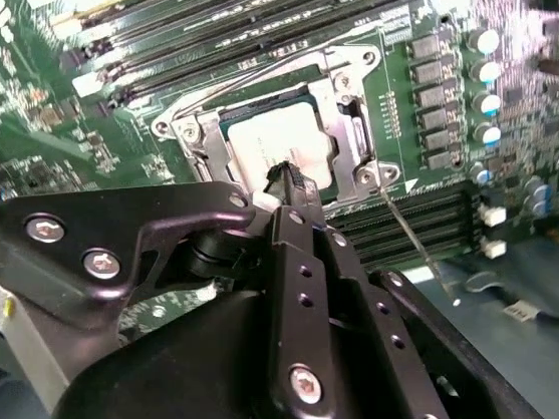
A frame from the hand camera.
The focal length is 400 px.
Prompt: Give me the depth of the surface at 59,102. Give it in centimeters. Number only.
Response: 17.2

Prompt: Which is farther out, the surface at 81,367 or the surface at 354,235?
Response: surface at 354,235

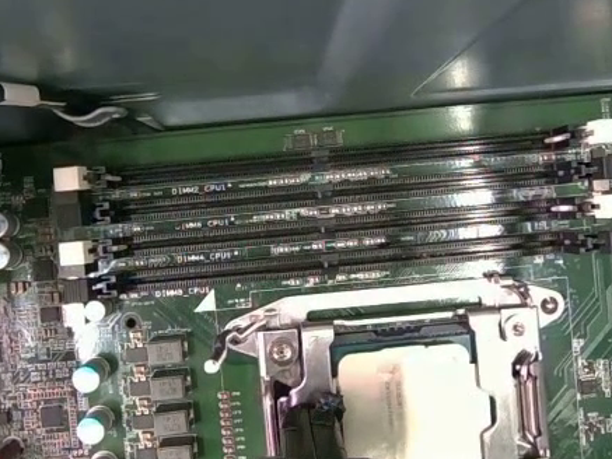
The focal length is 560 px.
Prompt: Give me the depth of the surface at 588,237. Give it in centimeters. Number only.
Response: 16.1

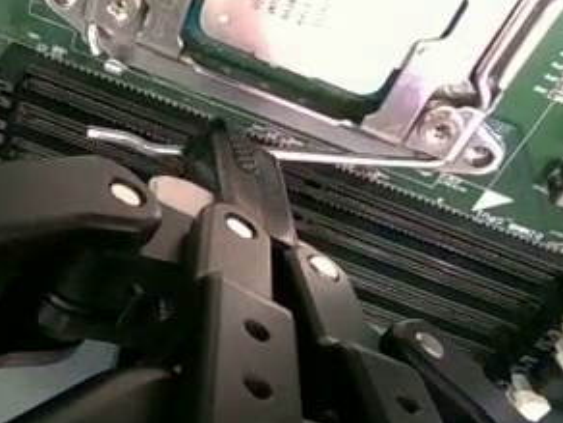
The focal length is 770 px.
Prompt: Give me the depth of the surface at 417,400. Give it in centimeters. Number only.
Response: 10.1

